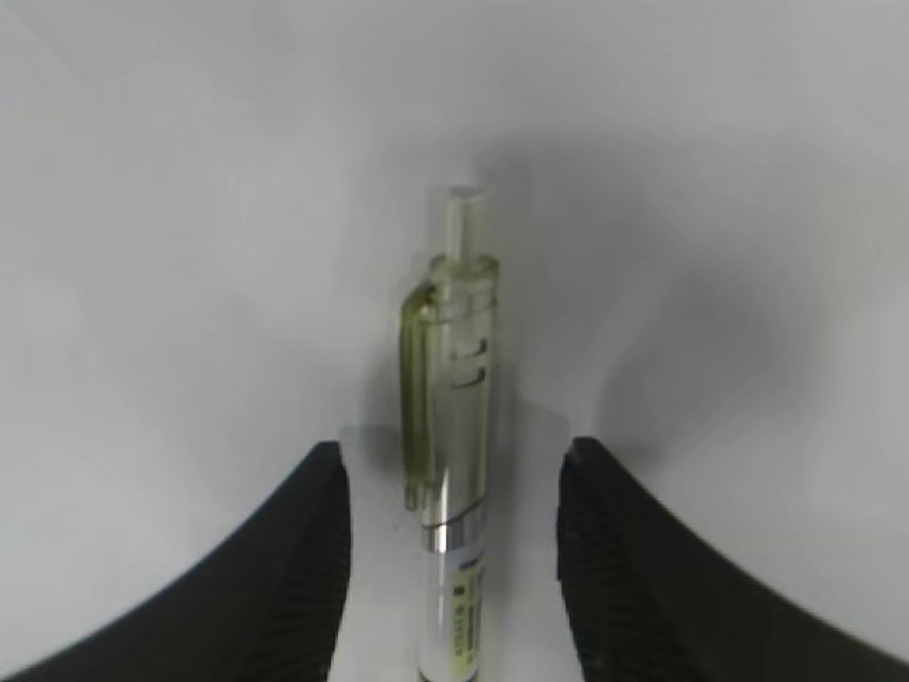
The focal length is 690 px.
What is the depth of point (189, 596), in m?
0.07
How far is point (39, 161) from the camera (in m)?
0.11
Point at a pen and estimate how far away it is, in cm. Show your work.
Location: (455, 469)
Opposite edges: (401, 432), (489, 436)
Span in the image = √((489 - 401)² + (436 - 432)²) = 88 px
True span ≈ 1.5 cm
Distance = focal length × true span / span in the image = 690 × 1.5 / 88 = 11.8 cm
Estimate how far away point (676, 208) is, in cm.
10.9
